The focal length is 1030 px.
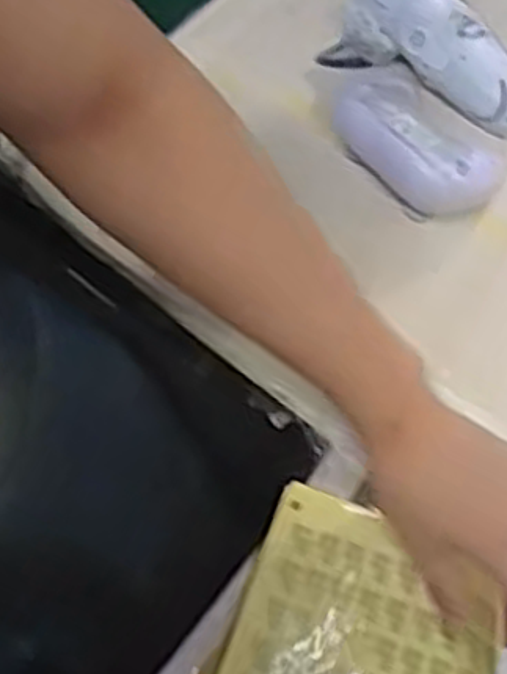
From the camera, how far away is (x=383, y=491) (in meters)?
0.509

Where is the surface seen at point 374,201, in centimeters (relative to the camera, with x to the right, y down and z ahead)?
(7.9, -8.8, 66.2)

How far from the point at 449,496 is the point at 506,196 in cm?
23.3

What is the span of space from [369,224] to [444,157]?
7.1 centimetres

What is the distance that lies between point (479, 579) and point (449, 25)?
1.134 ft

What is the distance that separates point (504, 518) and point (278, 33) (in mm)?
387

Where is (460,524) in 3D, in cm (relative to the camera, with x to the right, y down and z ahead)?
(10.0, 8.9, 50.0)

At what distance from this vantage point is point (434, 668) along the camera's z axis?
21.37 inches

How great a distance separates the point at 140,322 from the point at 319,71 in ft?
0.696

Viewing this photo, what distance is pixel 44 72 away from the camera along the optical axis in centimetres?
39.9

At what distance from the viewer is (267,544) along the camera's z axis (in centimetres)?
57.5

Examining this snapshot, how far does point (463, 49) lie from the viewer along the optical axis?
2.098 ft

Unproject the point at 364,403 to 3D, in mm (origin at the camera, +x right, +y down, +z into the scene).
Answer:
(53, 31, 488)

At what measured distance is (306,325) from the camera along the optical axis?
0.468 meters

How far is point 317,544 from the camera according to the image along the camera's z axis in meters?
0.571

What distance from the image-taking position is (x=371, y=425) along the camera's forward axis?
19.57 inches

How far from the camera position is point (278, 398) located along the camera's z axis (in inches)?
24.13
